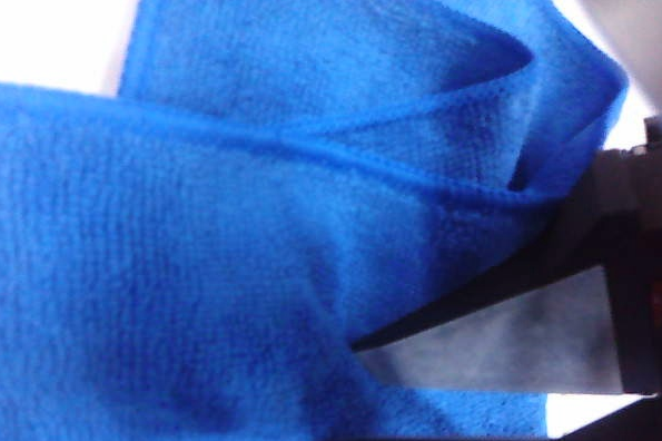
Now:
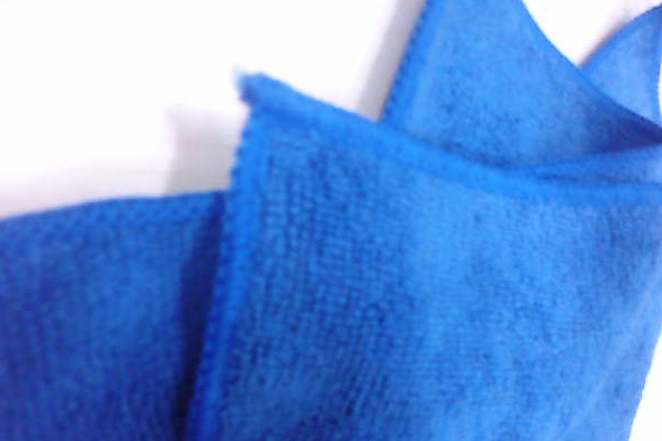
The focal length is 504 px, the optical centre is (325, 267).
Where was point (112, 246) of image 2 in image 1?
out of view
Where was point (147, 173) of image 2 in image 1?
out of view
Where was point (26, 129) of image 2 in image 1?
out of view
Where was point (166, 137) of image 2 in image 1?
out of view
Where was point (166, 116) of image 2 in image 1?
out of view
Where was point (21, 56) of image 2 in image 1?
out of view
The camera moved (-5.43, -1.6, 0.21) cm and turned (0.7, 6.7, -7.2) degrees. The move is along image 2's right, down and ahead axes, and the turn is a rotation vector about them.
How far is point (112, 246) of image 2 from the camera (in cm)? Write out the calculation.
Same point in image 1: out of view, so can't triangulate
Depth by eye ~ 8.0 cm
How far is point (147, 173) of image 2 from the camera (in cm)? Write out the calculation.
Same point in image 1: out of view, so can't triangulate
Depth by eye ~ 8.0 cm
